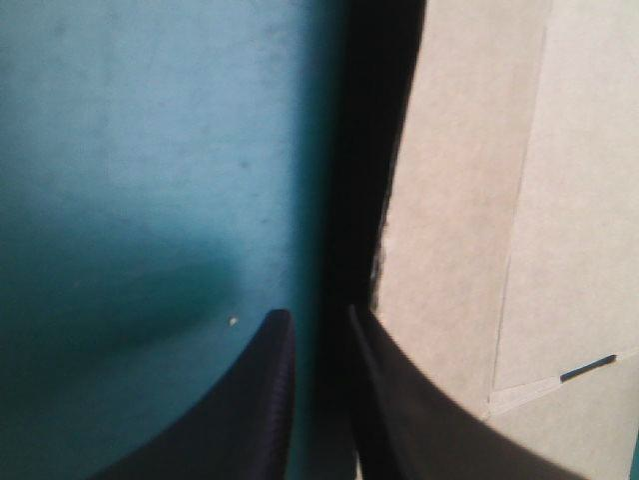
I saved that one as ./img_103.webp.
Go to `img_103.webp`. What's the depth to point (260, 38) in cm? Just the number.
13.7
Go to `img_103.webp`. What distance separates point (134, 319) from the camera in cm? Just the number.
12.8
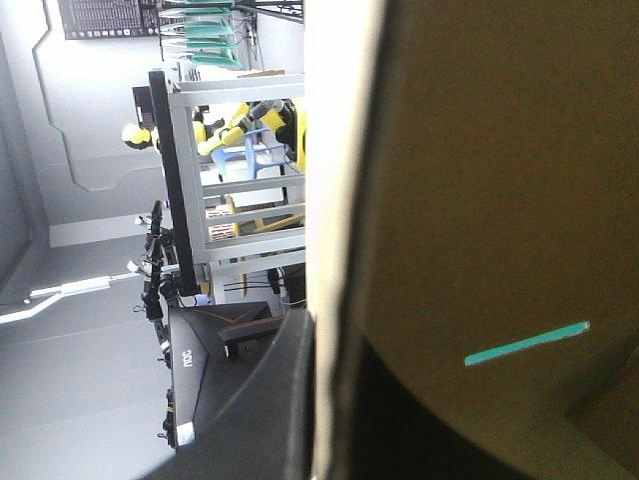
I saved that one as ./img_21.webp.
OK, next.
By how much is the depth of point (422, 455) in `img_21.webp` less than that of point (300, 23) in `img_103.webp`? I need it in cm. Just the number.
8.0
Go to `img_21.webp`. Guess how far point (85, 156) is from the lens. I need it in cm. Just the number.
485.8
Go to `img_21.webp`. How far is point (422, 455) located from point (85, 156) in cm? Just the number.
533.5
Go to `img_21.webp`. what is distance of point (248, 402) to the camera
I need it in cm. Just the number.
7.8
